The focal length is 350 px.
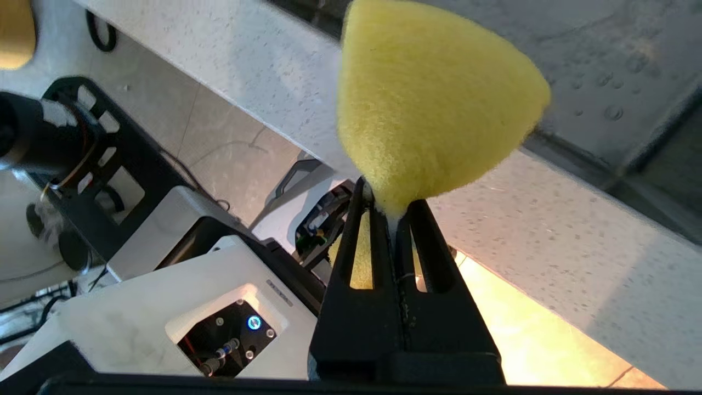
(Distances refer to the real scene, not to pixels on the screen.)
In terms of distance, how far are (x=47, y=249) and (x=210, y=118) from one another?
35.76 inches

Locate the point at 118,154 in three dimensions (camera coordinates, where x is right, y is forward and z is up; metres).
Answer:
(-0.301, 0.458, 0.058)

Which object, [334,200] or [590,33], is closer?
[590,33]

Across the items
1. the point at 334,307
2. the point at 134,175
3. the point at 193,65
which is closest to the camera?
the point at 334,307

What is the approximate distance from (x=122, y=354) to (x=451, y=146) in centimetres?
21.6

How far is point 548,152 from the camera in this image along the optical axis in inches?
17.18

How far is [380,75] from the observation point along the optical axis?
89 millimetres

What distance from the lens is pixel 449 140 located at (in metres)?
0.092

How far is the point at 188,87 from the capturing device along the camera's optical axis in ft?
4.982

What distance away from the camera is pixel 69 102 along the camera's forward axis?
0.454 meters

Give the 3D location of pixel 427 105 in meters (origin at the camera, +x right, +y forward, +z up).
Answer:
(0.019, 0.089, 0.024)

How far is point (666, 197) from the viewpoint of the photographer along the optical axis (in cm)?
34.3

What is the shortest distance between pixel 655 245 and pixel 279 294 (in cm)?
34.6

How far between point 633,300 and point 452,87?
0.276 m

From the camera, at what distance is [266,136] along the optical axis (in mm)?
1433

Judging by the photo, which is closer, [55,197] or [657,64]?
[657,64]

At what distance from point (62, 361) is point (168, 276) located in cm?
10.7

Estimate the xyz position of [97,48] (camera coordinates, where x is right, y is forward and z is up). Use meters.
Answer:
(-1.172, 1.634, 0.704)

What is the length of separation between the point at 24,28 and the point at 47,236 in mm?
984

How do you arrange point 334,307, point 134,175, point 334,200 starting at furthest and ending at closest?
point 334,200 > point 134,175 > point 334,307

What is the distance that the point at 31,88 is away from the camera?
183.1cm

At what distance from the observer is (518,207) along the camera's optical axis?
0.280 m
